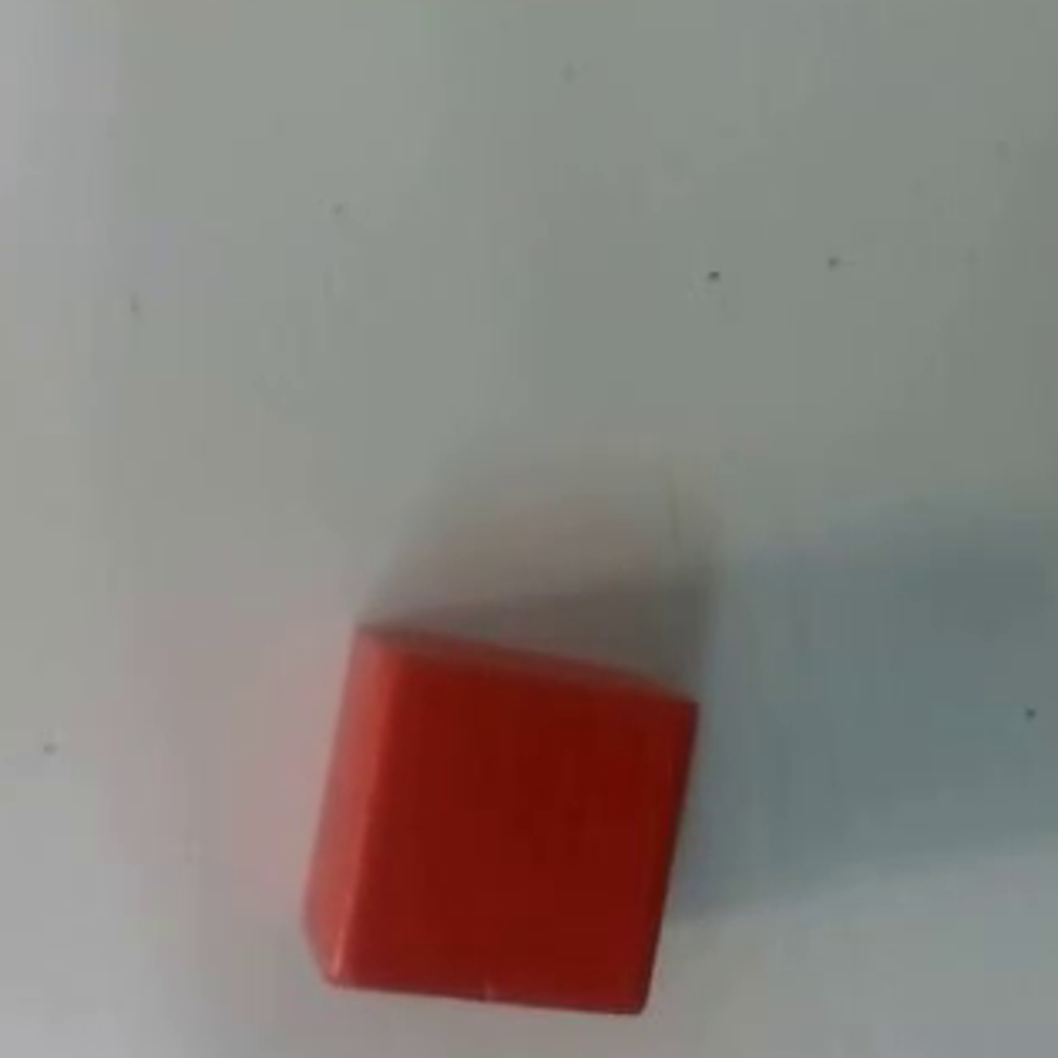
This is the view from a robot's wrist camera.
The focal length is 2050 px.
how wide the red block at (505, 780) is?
The true width of the red block at (505, 780) is 3.2 cm.
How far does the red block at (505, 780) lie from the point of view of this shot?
The distance from the camera to the red block at (505, 780) is 18.5 cm.
